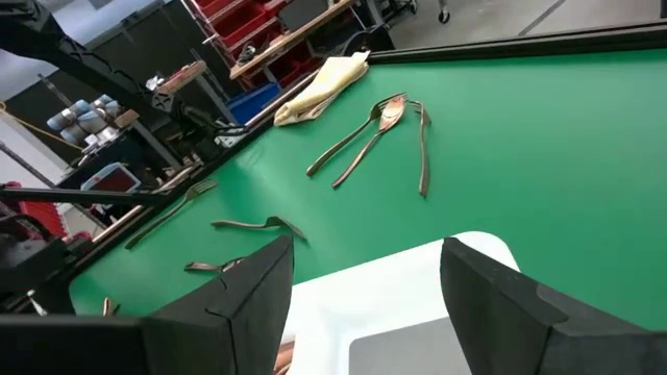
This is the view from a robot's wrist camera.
Question: in the frame, does the silverware at (274, 220) sit left or right of the utensil at (392, 113)?
1. left 2. right
Answer: 1.

Question: In the camera image, which side of the hand is the thin copper handle at (369, 145) on: right or left?
1. left 2. right
Answer: 2.

Question: From the thin copper handle at (369, 145), is the silverware at (274, 220) down or up in the frame?
1. up 2. down
Answer: 2.

Question: On screen, relative to the utensil at (392, 113), is the silverware at (274, 220) up or down?
1. down 2. up
Answer: 1.

